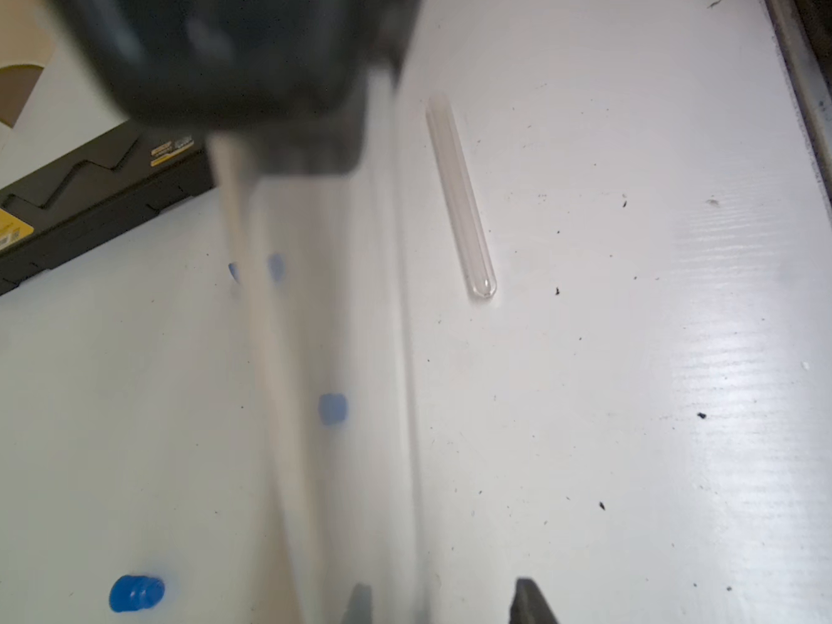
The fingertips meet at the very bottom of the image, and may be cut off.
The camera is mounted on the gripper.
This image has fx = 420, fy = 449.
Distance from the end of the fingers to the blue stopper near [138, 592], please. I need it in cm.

20.6 cm.

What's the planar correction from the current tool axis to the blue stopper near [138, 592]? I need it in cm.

Shift 15.8 cm to the left and 10.6 cm down.

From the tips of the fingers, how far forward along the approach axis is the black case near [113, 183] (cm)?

Around 28.8 cm to go.

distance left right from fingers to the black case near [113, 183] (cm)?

Probably 26.1 cm to the left.

